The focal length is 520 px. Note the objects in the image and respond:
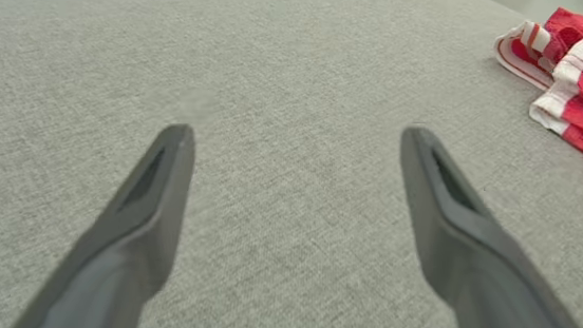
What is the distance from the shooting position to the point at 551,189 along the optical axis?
24.6 cm

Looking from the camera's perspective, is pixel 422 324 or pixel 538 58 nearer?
pixel 422 324

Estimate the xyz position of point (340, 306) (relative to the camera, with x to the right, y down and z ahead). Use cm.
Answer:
(1.5, 4.4, 16.4)

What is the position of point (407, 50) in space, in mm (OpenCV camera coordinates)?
(76, -75, 333)

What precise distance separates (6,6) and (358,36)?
0.707ft

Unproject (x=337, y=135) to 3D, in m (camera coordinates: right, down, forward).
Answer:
(0.021, -0.013, 0.234)

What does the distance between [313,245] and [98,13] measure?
20.3cm

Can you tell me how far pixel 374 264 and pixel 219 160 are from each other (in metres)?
0.070

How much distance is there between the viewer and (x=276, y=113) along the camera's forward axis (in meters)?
0.238

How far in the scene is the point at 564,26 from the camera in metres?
0.319

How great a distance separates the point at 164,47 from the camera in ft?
0.872

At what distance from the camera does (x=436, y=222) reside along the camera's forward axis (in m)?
0.089

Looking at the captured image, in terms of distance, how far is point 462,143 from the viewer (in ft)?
0.837

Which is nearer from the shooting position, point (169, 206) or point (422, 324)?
point (169, 206)

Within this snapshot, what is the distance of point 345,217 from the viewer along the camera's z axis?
195mm

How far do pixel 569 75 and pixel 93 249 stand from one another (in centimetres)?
29.6

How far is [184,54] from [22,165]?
113 millimetres

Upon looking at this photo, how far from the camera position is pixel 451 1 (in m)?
0.462

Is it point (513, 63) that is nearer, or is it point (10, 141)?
point (10, 141)

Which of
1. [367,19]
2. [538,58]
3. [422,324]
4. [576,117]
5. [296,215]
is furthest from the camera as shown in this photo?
[367,19]

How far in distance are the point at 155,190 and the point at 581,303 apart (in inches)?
6.91

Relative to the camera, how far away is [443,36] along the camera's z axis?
0.373 m

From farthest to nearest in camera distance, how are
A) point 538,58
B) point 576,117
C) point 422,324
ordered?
point 538,58 → point 576,117 → point 422,324
